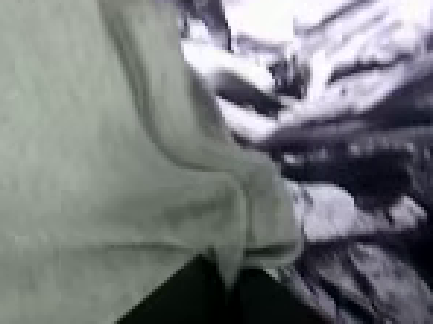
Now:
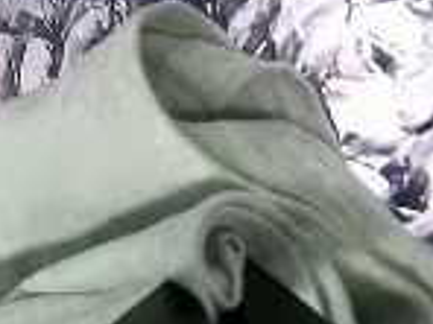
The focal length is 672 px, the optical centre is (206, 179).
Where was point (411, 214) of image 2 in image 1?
[289, 102]
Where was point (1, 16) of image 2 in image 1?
out of view
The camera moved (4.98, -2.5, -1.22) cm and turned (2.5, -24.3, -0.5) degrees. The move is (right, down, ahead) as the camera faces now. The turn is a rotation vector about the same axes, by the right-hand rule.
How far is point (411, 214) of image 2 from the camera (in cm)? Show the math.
In image 1: (289, 102)
Lens distortion: small
With the camera's turn undone = (289, 102) rotated by (-2.5, 24.3, 0.5) degrees = (615, 124)
Shift in x = 615 − 411 = 204 px
Pixels from centre = 615 − 206 = 409 px
Depth = (focal length × move right − pixels from centre × move ahead) ÷ shift = (672 × 4.98 − 409 × (-1.22)) ÷ 204 = (3346.56 − (-498.98)) ÷ 204 = 3845.54 ÷ 204 = 18.9 cm
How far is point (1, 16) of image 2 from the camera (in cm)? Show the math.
In image 1: out of view, so can't triangulate
Depth by eye ≈ 24.5 cm
